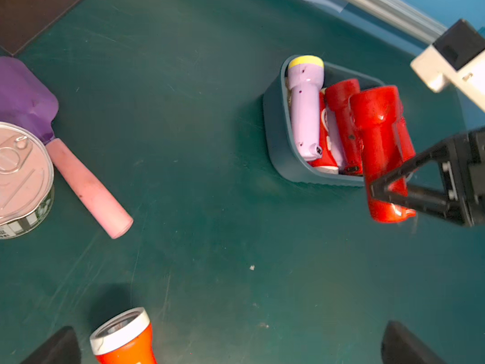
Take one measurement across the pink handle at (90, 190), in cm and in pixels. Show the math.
Physical size ≈ 10.2 cm
Opposite edges: (50, 142), (125, 232)
Apparent size = √((125 - 50)² + (232 - 142)²) = 117 px
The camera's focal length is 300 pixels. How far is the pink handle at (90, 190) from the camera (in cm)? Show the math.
Distance from the camera = focal length · physical size / apparent size = 300 · 10.2 / 117 = 26.2 cm
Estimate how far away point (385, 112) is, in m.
0.317
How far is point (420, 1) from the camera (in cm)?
62.3
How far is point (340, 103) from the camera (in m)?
0.409
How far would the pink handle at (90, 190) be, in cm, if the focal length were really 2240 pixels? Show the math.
Distance from the camera = focal length · physical size / apparent size = 2240 · 10.2 / 117 = 195.3 cm
